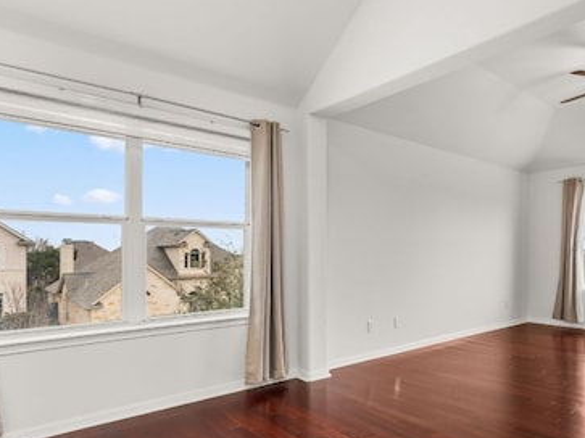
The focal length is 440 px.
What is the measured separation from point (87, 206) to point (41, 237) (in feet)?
1.15

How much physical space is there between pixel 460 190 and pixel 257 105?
3283 millimetres

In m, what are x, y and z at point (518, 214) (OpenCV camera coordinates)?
(3.81, -0.08, 6.79)

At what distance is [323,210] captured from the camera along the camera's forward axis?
4.23 metres

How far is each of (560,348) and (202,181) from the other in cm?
456

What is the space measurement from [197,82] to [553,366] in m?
4.36

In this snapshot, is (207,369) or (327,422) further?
(207,369)

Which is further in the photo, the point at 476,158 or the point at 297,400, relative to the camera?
the point at 476,158

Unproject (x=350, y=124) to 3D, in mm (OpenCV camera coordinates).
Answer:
(676, -1026, 4886)

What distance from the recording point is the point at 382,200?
507cm

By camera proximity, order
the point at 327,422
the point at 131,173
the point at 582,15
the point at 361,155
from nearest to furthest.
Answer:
the point at 582,15, the point at 327,422, the point at 131,173, the point at 361,155

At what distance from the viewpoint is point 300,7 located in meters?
3.53

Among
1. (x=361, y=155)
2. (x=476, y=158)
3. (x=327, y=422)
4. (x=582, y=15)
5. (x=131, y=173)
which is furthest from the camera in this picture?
(x=476, y=158)

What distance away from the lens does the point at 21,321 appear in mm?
3272

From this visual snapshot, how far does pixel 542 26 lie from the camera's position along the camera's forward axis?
223 cm

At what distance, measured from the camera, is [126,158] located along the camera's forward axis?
3.68 metres

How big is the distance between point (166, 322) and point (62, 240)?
0.92m

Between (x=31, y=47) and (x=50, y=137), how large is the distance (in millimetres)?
557

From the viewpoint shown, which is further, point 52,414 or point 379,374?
point 379,374

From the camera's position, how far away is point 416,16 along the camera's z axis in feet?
9.80

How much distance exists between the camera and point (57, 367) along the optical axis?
320 cm

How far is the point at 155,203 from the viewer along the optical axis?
12.4 feet

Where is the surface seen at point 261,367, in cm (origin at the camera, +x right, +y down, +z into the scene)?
(-24, 131, 383)
